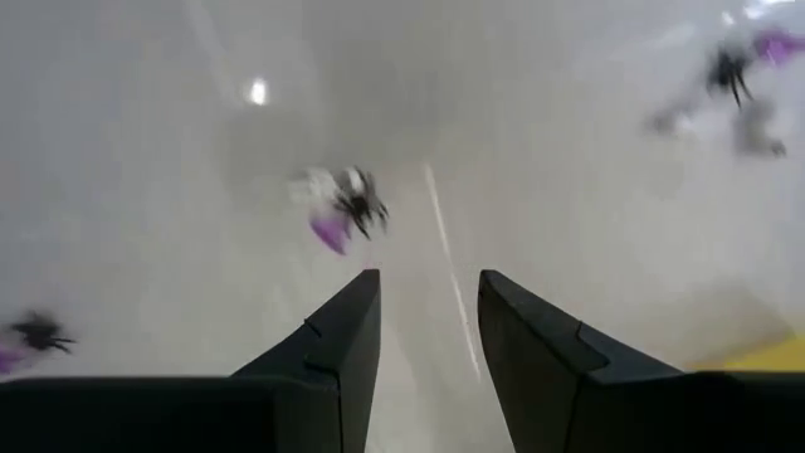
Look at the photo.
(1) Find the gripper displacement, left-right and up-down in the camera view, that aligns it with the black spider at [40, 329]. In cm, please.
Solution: left by 19.6; down by 6.7
